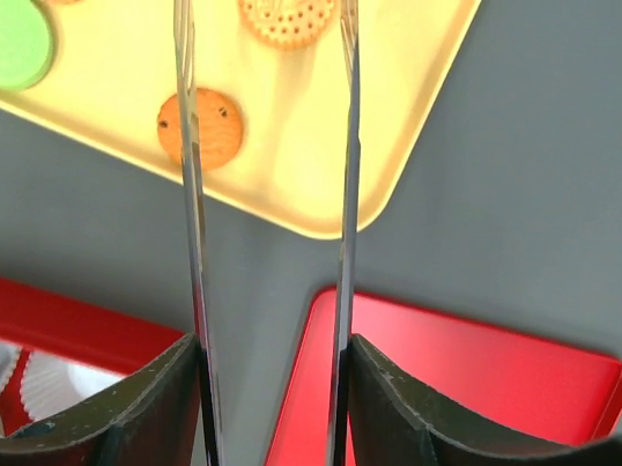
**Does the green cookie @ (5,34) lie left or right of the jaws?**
Relative to the end effector, the green cookie @ (5,34) falls on the left.

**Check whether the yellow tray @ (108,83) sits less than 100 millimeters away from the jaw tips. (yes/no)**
no

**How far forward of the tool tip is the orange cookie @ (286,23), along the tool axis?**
The along-axis distance from the fingertips to the orange cookie @ (286,23) works out to 158 millimeters.

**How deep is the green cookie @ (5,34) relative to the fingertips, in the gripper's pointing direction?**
To be level with the green cookie @ (5,34), the gripper must still advance 149 millimeters.

